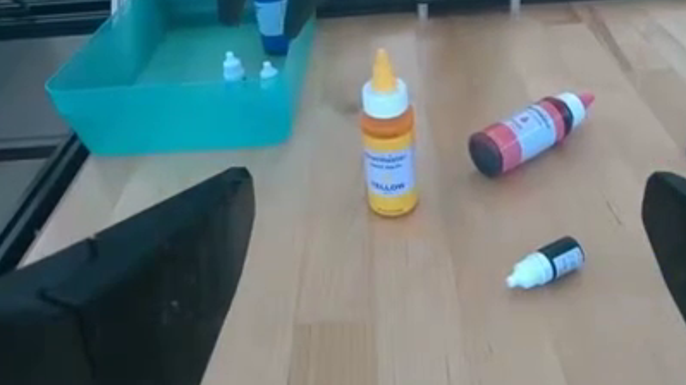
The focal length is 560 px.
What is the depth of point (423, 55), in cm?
57.2
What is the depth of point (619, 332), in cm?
30.0
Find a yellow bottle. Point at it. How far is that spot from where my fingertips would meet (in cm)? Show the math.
Where the fingertips would meet: pixel (455, 205), depth ≈ 10.9 cm
Yellow bottle: pixel (389, 148), depth ≈ 34.8 cm
Ahead = object depth - fingertip depth = 34.8 - 10.9 = 23.9 cm
Right of the fingertips ≈ -1.8 cm
Down from the fingertips ≈ 0.5 cm
Straight-line distance = sqrt(ahead^2 + right^2 + down^2) = sqrt(23.9^2 + (-1.8)^2 + 0.5^2) = 24.0 cm
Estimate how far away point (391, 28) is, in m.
0.625
